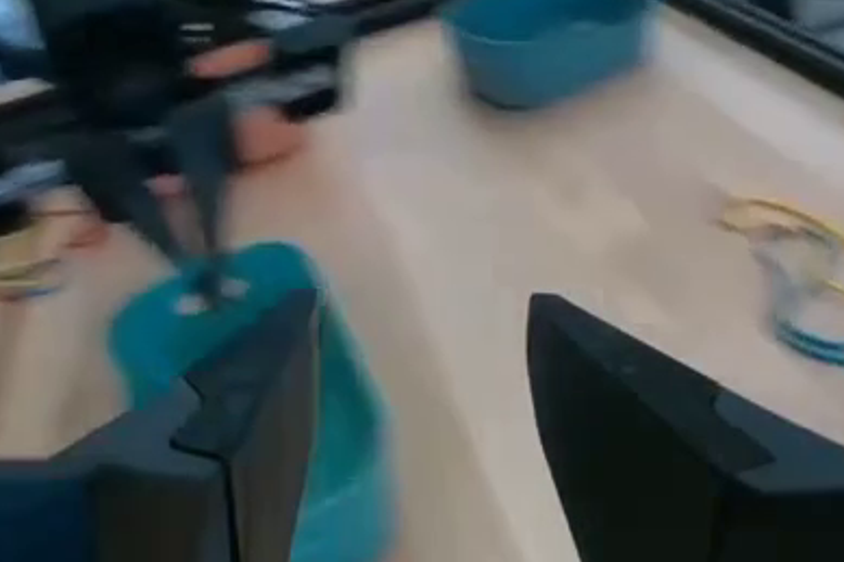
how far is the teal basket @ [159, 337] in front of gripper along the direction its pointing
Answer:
About 20.8 cm along the axis.
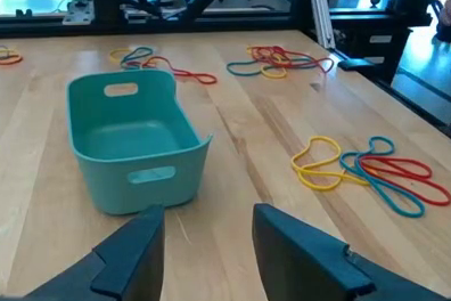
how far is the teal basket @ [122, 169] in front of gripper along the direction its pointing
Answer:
About 13.4 cm along the axis.
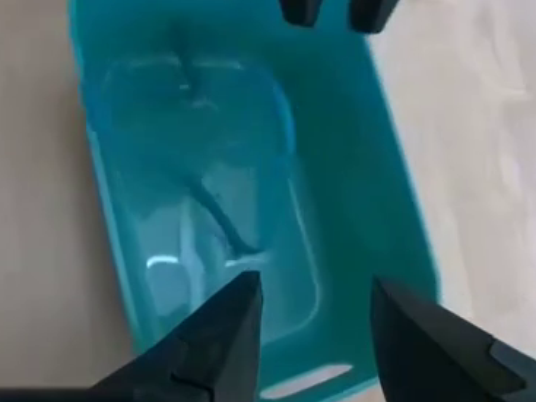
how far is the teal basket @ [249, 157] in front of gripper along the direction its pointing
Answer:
About 11.1 cm along the axis.
